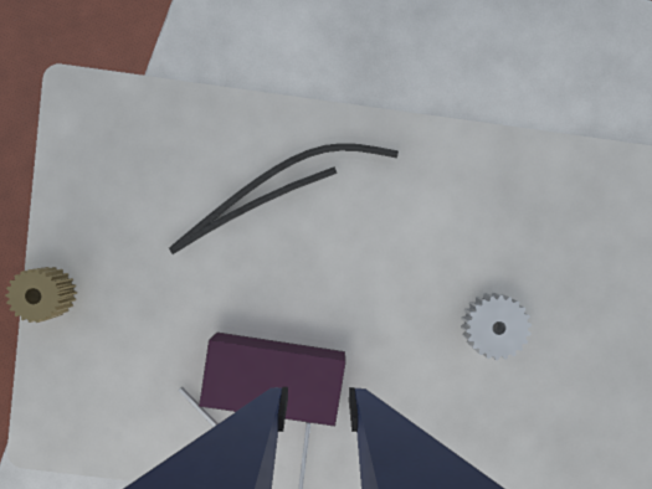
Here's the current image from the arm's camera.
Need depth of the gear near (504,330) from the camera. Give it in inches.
Around 12.6 in.
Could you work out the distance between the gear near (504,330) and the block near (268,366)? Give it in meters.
Around 0.164 m.
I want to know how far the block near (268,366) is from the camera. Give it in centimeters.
Around 31.1 cm.
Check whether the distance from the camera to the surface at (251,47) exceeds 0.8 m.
No.
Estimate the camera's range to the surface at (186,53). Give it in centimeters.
Around 33.0 cm.
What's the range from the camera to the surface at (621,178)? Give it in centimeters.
Around 32.9 cm.
